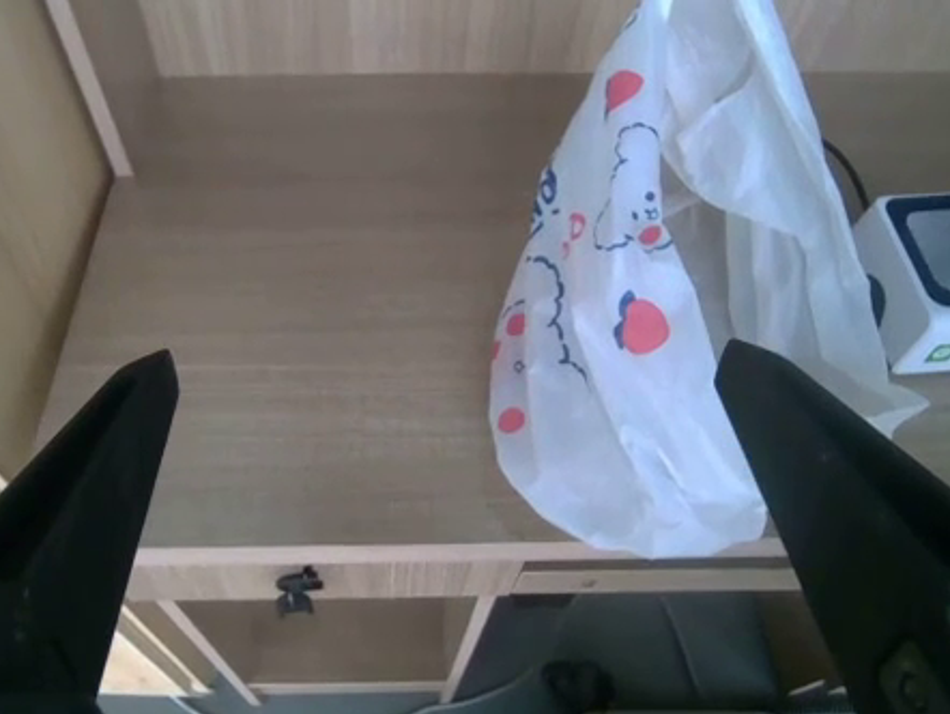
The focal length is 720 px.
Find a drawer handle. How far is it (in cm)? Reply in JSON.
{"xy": [304, 581], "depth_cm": 46.1}
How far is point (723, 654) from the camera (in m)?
1.08
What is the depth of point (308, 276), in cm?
54.2
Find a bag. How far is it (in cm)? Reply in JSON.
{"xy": [620, 452], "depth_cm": 36.9}
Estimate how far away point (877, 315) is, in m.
0.49
